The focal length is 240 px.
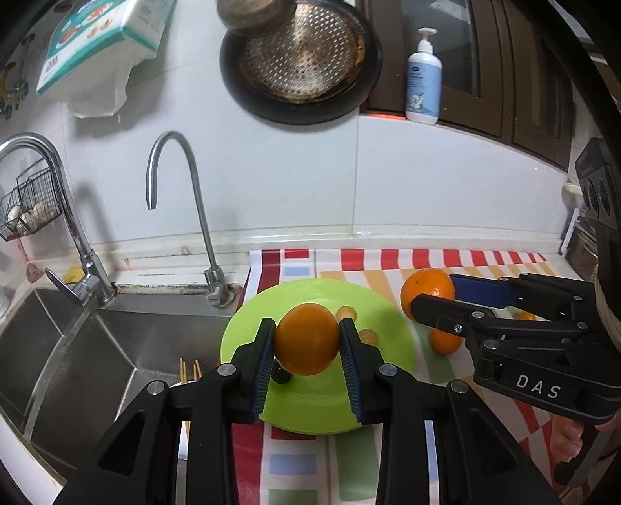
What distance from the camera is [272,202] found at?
1.272 ft

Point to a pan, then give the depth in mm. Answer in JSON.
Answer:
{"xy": [302, 55], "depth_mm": 233}

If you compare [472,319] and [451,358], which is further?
[451,358]

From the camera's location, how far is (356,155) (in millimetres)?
353

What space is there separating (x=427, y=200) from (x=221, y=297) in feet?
1.26

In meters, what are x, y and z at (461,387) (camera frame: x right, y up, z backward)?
(0.051, -0.044, -0.059)

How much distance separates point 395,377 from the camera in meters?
0.07

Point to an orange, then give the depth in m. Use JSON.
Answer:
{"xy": [307, 343], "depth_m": 0.098}

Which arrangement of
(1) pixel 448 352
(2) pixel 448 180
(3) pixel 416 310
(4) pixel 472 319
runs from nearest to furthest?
(4) pixel 472 319 → (3) pixel 416 310 → (1) pixel 448 352 → (2) pixel 448 180

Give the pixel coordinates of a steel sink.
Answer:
(74, 350)

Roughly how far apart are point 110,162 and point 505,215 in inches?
32.63

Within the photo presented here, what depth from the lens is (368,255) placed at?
1.365ft

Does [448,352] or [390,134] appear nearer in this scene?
[448,352]

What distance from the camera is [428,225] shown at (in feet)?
1.39

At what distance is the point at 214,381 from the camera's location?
66 mm

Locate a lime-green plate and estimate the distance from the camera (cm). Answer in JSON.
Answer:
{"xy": [309, 410], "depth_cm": 19.0}

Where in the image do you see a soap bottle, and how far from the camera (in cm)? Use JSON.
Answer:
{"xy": [423, 79], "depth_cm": 28.7}

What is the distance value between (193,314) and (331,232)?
10.57 inches

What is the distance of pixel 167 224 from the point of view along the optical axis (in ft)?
1.29

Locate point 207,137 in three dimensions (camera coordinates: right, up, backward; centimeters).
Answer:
(-15.9, 18.1, -32.2)

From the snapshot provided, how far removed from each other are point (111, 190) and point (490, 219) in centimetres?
78.7

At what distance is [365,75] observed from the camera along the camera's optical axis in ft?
0.85
